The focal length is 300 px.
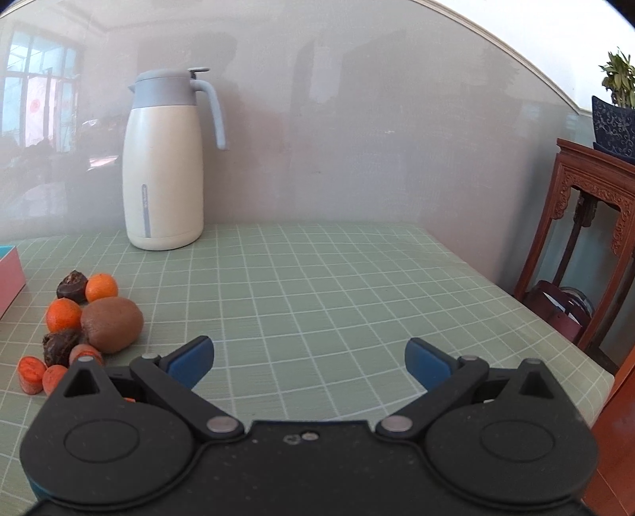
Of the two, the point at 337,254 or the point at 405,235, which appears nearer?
the point at 337,254

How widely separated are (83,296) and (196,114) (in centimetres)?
27.9

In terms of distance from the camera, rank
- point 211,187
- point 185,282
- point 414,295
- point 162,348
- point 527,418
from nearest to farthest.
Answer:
point 527,418, point 162,348, point 185,282, point 414,295, point 211,187

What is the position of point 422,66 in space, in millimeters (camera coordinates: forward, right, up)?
(480, 232, 428)

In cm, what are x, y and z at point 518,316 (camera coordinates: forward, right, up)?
(33.0, 28.3, -6.2)

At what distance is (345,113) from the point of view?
49.4 centimetres

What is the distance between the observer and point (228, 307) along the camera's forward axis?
301 mm

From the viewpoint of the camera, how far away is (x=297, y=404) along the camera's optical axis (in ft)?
0.670

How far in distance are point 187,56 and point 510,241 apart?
38.79 inches

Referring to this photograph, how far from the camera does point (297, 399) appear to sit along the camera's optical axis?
0.209 meters

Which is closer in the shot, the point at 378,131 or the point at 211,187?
the point at 211,187

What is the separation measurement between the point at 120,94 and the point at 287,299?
44.9cm

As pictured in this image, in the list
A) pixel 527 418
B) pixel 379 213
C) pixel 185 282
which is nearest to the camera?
pixel 527 418

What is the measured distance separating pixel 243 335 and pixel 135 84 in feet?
1.224

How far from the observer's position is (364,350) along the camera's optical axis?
0.264 meters

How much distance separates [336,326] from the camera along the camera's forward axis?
294 millimetres

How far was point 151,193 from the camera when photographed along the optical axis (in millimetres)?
346

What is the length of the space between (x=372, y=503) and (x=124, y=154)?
1.507 ft

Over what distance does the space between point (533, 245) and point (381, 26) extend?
2.222ft

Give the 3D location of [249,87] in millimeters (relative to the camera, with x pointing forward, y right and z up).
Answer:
(426, -106, 312)

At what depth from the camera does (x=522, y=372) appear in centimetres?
7.0

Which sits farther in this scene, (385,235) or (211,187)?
(385,235)

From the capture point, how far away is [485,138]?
60.1 centimetres
